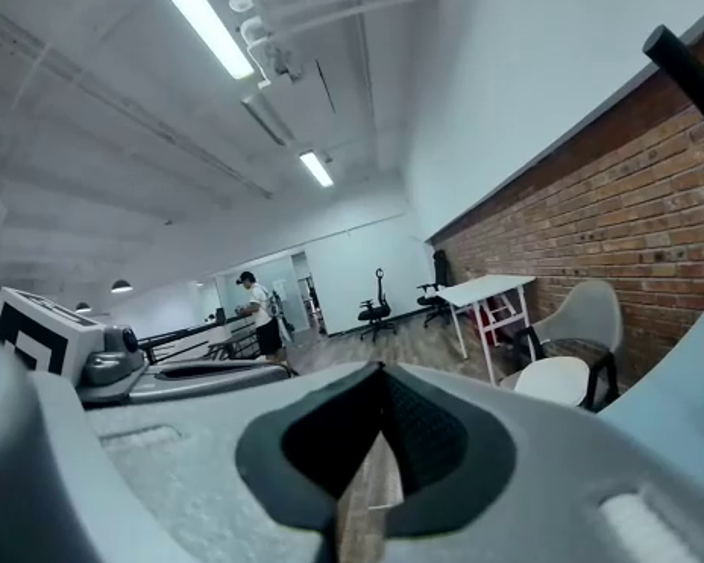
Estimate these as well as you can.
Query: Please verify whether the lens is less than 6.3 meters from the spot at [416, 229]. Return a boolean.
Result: True
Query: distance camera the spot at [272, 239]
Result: 4.80 meters
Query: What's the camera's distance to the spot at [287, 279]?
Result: 5.08 meters
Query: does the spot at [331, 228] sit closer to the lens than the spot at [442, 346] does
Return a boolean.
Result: False
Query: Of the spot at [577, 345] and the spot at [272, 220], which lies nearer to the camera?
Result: The spot at [577, 345]
